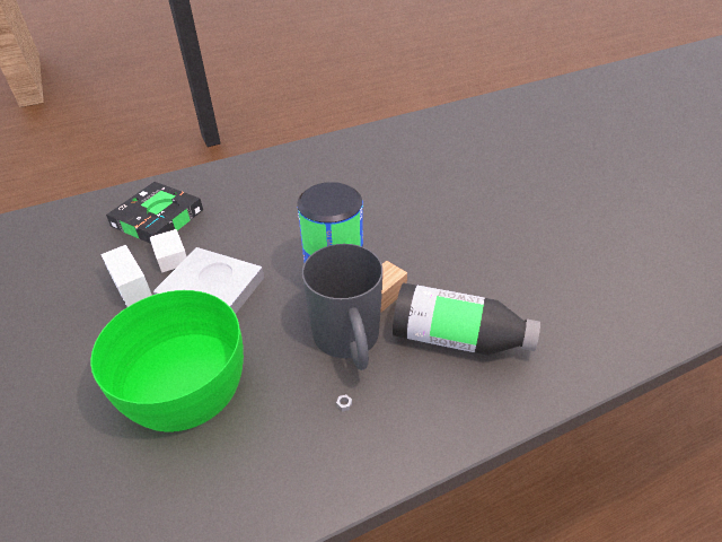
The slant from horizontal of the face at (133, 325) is 85 deg.
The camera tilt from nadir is 46 deg.
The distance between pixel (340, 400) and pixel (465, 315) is 144 millimeters.
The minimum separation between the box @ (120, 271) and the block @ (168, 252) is 23 millimeters.
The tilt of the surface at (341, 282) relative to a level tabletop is 88 deg.
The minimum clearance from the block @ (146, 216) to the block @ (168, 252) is 9 millimeters.
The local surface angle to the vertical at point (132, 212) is 90 deg.
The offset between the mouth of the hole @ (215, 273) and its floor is 4 millimeters.
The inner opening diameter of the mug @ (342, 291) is 74 millimeters.
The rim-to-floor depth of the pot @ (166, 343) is 58 millimeters.
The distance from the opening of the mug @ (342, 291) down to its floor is 88 millimeters.
